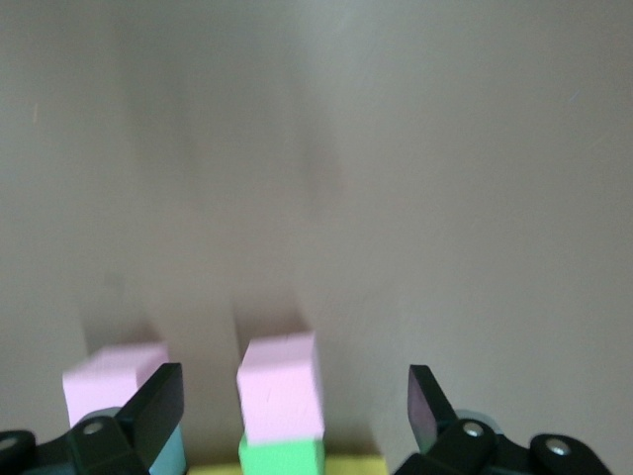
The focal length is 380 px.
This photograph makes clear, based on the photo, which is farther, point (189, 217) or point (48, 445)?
point (189, 217)

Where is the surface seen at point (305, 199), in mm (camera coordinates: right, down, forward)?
(-13, -37, 335)

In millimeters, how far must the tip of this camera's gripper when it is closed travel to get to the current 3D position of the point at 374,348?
196

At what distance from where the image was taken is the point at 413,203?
333mm

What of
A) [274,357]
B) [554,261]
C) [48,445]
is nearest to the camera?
[48,445]

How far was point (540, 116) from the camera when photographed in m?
0.323

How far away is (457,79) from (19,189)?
1.300ft

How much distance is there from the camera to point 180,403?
0.151 m

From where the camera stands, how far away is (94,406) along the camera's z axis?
29.4 cm

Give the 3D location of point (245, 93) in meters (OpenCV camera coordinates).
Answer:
(-0.063, -0.127, 0.327)

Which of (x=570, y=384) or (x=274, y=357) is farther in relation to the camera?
(x=570, y=384)

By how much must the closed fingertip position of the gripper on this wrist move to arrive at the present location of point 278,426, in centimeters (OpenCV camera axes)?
(-2.2, 8.1, 13.2)

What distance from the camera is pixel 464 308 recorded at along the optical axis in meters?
0.342

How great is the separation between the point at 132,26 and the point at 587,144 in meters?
0.403

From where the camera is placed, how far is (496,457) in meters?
0.097

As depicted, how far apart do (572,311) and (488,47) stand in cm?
24.2

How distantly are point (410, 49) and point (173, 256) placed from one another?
272 millimetres

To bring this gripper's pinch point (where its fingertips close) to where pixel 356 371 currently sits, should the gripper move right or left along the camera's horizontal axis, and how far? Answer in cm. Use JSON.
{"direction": "right", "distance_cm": 4.4}

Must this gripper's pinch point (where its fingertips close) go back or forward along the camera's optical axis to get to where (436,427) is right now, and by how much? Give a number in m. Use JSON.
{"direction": "back", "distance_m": 0.050}

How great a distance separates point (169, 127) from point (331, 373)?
10.35 inches

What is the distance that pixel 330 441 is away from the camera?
35.9cm

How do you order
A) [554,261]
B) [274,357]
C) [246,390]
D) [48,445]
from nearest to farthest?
[48,445]
[246,390]
[274,357]
[554,261]

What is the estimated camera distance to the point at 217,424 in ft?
1.179

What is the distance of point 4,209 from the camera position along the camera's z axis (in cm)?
34.2

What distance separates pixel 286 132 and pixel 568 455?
11.51 inches

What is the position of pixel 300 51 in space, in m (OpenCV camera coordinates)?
(-0.016, -0.160, 0.322)

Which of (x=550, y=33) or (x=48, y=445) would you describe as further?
(x=550, y=33)
